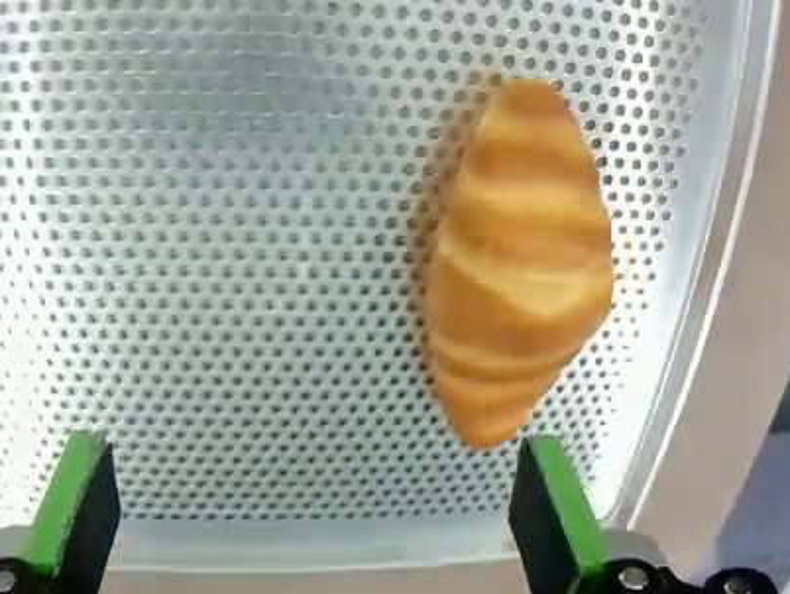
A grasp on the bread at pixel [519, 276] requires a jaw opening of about 2.5 in.
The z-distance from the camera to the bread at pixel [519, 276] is 8.8 in.
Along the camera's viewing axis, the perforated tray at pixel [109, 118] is 9.4 in out.
